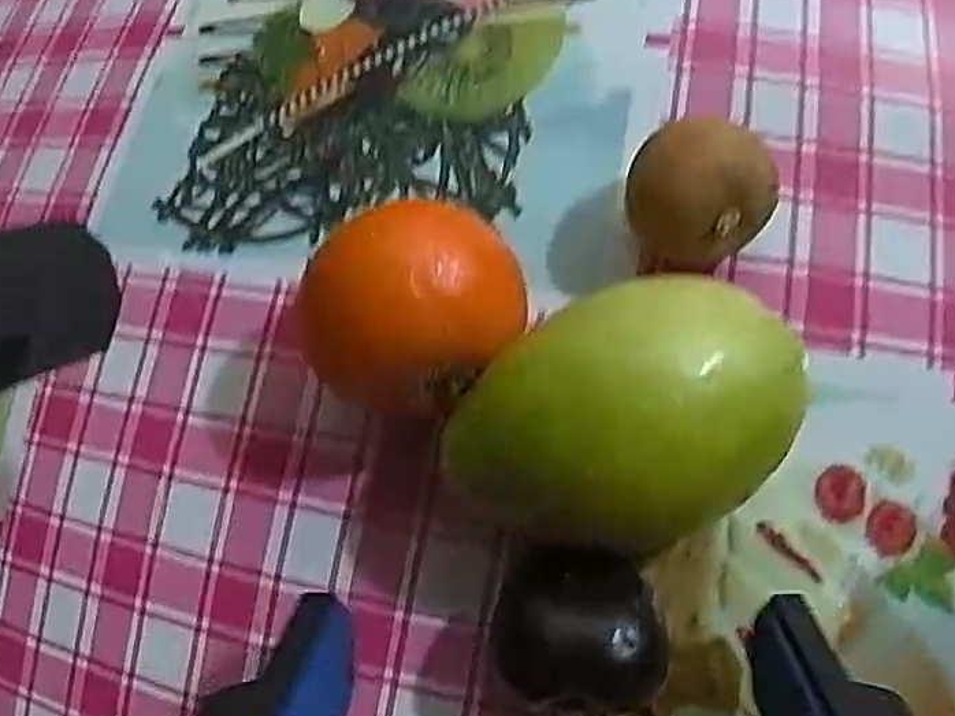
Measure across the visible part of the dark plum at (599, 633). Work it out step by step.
Actual size ≈ 2.6 cm
Endpoints: (490, 627), (666, 637)
Apparent size = √((666 - 490)² + (637 - 627)²) = 176 px
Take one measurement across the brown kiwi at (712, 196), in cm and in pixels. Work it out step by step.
Actual size ≈ 2.6 cm
Endpoints: (624, 196), (779, 196)
Apparent size = 779 - 624 = 155 px
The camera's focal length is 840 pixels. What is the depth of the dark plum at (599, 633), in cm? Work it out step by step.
Depth = focal length × actual size / apparent size = 840 × 2.6 / 176 = 12.4 cm
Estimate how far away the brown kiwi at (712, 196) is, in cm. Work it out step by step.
Depth = focal length × actual size / apparent size = 840 × 2.6 / 155 = 14.1 cm
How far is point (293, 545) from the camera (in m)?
0.145
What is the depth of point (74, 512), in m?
0.152
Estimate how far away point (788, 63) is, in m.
0.157
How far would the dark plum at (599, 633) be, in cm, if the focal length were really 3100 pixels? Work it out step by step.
Depth = focal length × actual size / apparent size = 3100 × 2.6 / 176 = 45.8 cm
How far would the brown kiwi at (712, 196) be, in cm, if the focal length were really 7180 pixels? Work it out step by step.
Depth = focal length × actual size / apparent size = 7180 × 2.6 / 155 = 120.4 cm
